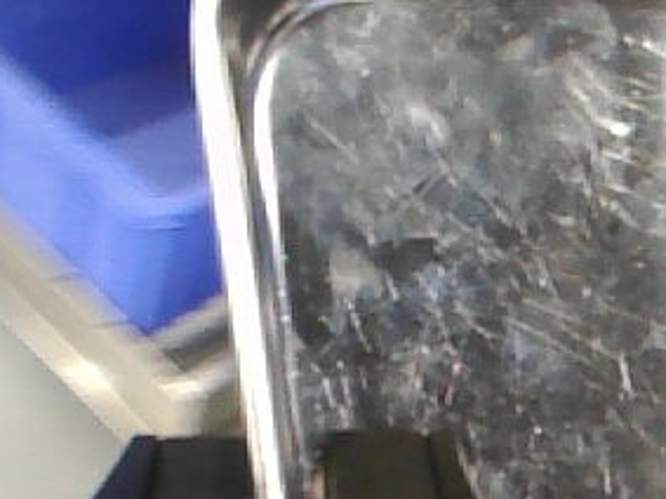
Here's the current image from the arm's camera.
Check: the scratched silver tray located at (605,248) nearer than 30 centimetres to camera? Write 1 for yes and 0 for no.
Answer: 1
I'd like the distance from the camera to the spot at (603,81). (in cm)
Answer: About 19.6 centimetres.
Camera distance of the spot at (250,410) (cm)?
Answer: About 12.4 centimetres.
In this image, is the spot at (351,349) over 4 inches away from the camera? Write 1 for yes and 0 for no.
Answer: 1
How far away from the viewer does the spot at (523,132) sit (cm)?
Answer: About 18.6 centimetres.
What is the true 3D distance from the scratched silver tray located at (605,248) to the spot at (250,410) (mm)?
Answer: About 88 millimetres.
